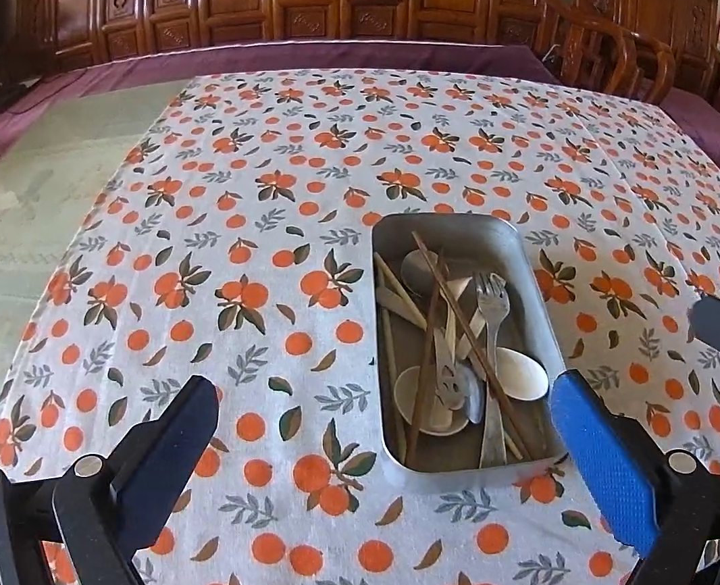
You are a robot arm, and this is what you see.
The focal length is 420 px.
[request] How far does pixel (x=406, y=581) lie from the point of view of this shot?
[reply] 21.0cm
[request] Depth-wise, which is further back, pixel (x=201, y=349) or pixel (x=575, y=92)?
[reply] pixel (x=575, y=92)
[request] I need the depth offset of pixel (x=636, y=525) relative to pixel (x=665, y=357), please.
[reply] -24.3cm
